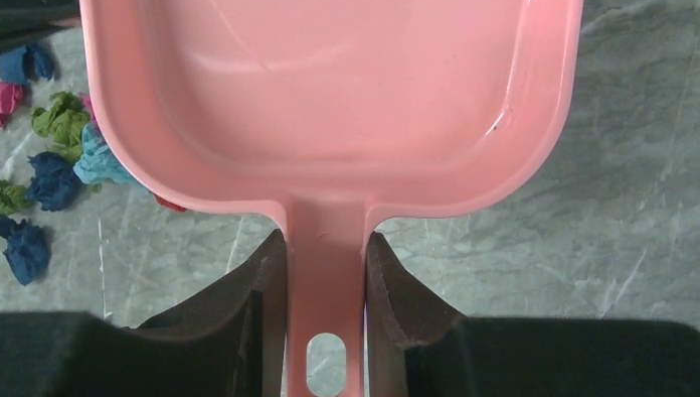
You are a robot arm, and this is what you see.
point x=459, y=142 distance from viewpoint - 148 millimeters
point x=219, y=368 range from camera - 62 millimeters
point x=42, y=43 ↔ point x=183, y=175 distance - 347 millimeters
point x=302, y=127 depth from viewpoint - 149 millimeters
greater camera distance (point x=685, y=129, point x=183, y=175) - Point x=685, y=129
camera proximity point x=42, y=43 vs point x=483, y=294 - Point x=483, y=294
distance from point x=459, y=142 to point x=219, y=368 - 111 millimeters
